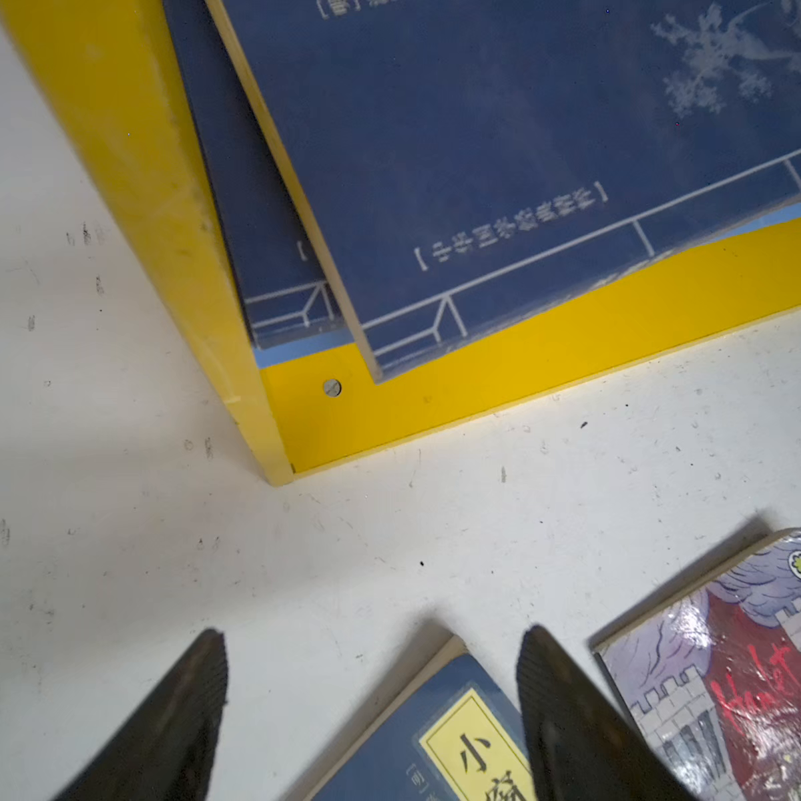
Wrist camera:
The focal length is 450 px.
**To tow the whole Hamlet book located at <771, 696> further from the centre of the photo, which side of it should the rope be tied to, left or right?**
right

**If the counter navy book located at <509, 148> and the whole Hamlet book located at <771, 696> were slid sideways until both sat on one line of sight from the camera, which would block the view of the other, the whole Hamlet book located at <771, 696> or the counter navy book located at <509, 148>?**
the counter navy book

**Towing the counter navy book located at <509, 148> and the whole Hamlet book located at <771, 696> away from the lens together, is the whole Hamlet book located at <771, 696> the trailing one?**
no

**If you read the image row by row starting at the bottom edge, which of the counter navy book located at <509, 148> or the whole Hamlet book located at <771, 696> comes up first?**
the whole Hamlet book

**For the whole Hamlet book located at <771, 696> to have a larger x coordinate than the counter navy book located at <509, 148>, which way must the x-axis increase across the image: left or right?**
right

